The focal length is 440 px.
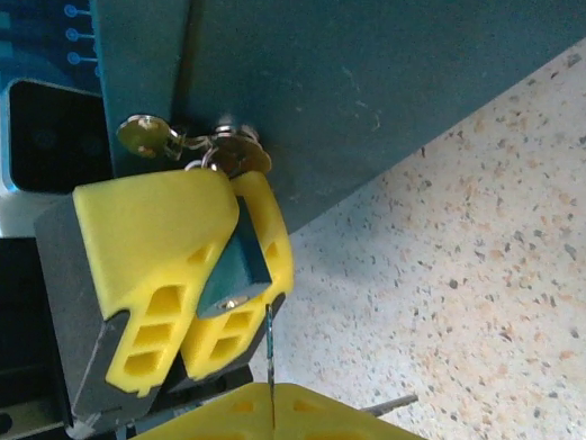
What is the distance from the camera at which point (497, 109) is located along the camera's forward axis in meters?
0.134

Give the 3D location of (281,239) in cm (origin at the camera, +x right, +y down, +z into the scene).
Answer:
(-0.3, 0.5, 11.4)

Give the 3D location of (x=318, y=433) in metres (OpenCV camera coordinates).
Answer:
(0.004, 0.035, 0.070)

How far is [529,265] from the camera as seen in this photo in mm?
126

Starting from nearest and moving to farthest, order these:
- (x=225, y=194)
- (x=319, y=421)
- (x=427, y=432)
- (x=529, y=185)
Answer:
(x=319, y=421), (x=225, y=194), (x=529, y=185), (x=427, y=432)

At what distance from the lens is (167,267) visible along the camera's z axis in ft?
0.308

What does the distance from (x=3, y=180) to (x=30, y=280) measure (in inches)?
1.35

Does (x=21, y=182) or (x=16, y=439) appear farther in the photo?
(x=21, y=182)

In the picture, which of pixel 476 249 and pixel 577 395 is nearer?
pixel 577 395

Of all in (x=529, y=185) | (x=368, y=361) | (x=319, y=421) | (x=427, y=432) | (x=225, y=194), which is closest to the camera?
(x=319, y=421)

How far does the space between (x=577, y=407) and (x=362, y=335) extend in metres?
0.098

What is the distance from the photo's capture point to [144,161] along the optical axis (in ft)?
0.368

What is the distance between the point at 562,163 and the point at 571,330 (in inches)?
1.69

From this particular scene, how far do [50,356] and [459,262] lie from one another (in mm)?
135

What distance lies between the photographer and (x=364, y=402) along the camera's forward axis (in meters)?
0.202

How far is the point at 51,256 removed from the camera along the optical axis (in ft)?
0.380

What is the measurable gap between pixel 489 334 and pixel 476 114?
6.9 cm

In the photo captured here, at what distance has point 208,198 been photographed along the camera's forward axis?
0.330 feet

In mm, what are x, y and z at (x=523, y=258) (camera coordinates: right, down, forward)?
(65, 11, 127)

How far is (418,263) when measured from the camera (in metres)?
0.167

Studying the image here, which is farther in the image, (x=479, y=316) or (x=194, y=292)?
(x=479, y=316)

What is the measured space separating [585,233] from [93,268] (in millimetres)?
117

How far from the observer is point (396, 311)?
7.07 inches
